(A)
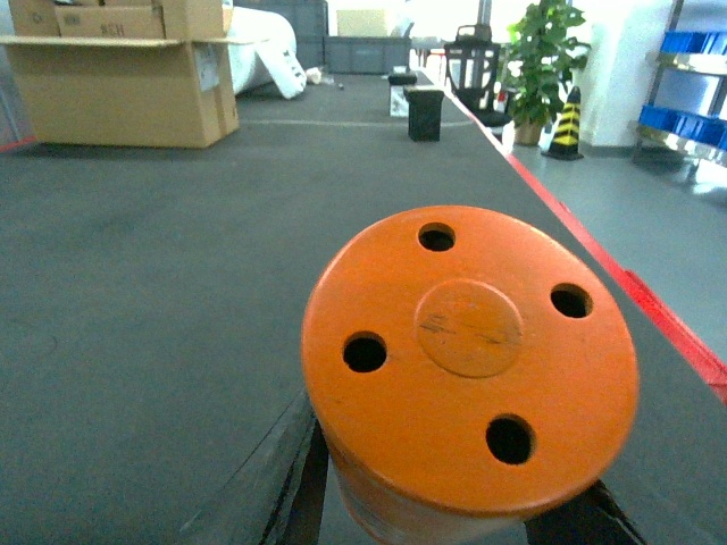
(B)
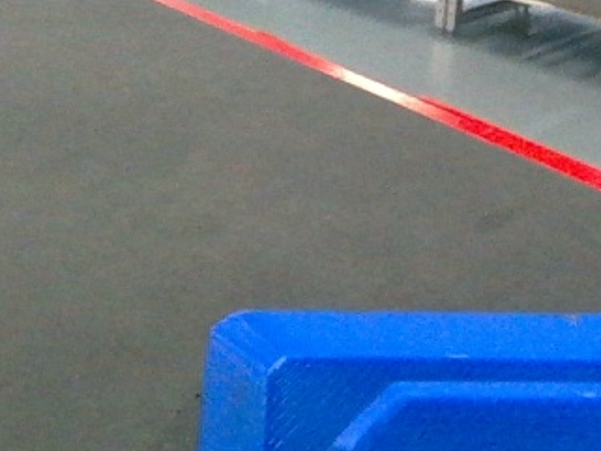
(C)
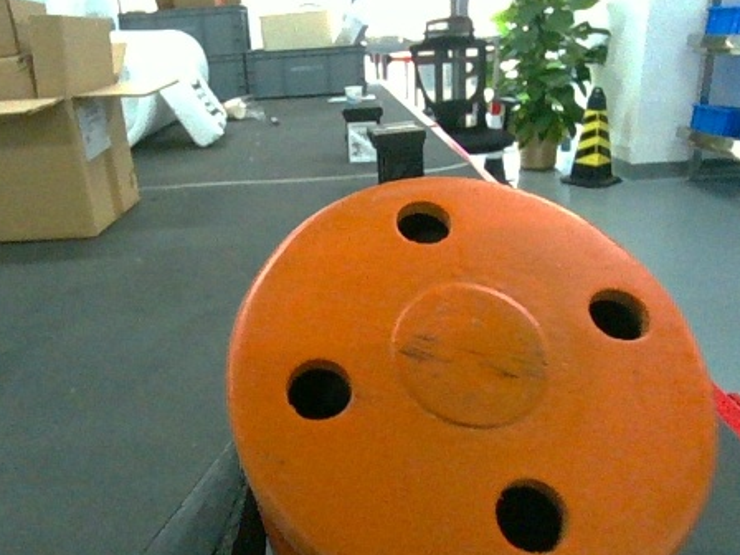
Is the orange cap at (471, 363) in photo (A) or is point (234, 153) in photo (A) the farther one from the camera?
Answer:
Point (234, 153) in photo (A)
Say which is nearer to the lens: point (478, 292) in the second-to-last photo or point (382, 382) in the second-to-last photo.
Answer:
Point (382, 382) in the second-to-last photo
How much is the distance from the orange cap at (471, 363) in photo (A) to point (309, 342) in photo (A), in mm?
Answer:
23 millimetres
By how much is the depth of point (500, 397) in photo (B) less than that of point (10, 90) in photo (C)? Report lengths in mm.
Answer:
1032 millimetres
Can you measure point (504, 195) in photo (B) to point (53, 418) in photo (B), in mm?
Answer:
353 millimetres
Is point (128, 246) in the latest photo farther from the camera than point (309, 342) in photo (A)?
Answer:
Yes
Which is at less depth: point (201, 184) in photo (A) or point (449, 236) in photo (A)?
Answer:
Point (449, 236) in photo (A)
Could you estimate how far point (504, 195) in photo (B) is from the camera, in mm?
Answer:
569 millimetres
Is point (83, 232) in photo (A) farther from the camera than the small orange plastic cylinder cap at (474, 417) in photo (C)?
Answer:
Yes
